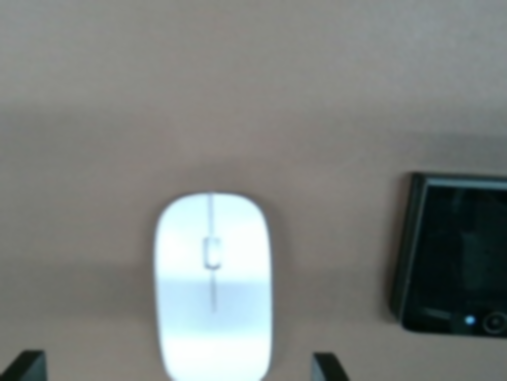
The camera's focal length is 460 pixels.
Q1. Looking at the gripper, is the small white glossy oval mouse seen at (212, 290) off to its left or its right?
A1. Right.

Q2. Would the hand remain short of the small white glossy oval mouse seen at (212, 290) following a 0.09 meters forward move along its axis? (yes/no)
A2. No.

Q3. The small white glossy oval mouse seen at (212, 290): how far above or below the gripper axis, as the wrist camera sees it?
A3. 0.016 meters up.

